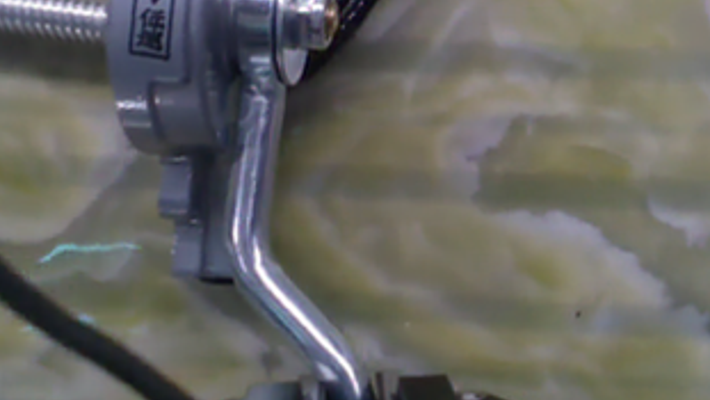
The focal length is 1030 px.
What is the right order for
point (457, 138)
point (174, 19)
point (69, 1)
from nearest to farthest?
point (174, 19), point (69, 1), point (457, 138)

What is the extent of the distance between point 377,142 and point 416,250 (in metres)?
0.04

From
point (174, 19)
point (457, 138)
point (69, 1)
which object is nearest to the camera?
point (174, 19)

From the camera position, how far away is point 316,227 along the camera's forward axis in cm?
32.7

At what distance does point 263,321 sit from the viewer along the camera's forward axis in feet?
1.09

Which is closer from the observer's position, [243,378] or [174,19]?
[174,19]

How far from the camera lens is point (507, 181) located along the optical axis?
0.32m

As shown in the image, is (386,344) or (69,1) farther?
(386,344)

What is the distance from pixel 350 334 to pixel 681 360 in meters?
0.10

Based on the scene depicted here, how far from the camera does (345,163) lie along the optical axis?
323 mm

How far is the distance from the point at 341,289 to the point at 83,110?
0.10 metres

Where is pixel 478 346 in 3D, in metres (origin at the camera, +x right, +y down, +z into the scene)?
(0.039, 0.045, 0.327)

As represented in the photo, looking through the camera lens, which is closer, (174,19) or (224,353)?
(174,19)

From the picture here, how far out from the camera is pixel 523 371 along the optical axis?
32.7 centimetres

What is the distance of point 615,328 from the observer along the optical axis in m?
0.32

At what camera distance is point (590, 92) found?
312mm

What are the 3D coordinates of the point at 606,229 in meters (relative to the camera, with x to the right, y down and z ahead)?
(0.077, 0.009, 0.318)

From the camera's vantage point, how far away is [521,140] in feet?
1.04

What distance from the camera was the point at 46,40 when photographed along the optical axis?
12.82 inches

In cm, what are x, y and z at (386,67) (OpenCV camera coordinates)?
(1.0, -4.1, 31.7)

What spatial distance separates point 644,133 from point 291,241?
4.51 inches

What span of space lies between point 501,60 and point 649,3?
4.8 centimetres

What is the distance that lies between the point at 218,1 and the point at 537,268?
0.449 feet
